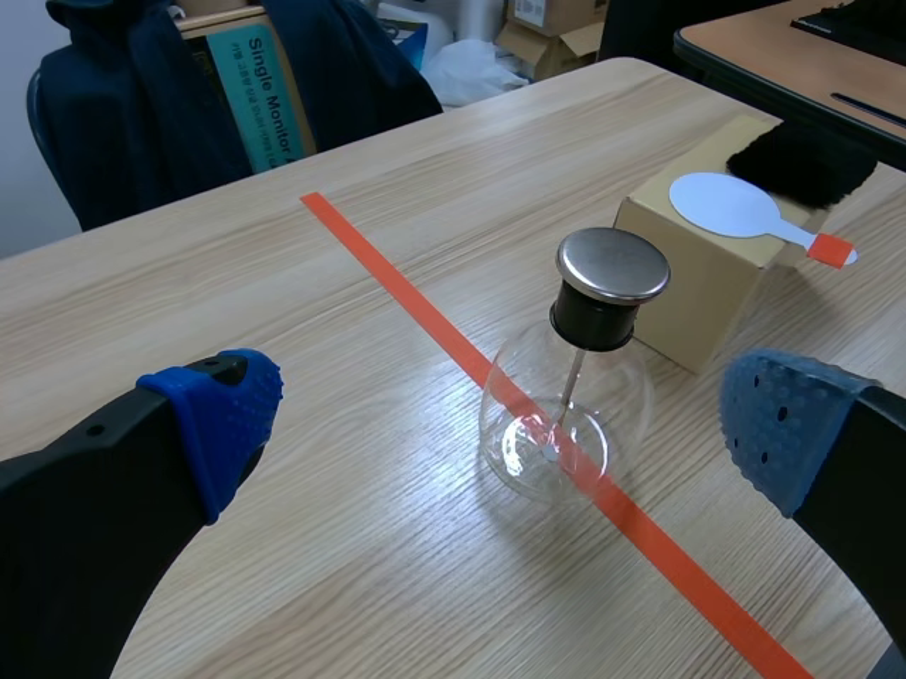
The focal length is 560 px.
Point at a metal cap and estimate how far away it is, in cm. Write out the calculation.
Position in the image: (612, 265)
Opposite edges: (560, 248), (666, 283)
Apparent size = √((666 − 560)² + (283 − 248)²) = 112 px
Physical size ≈ 4.7 cm
Distance = focal length × physical size ÷ apparent size = 560 × 4.7 ÷ 112 = 23.5 cm
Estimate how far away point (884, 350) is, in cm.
41.4
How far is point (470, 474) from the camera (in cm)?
34.1
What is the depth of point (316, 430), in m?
0.358
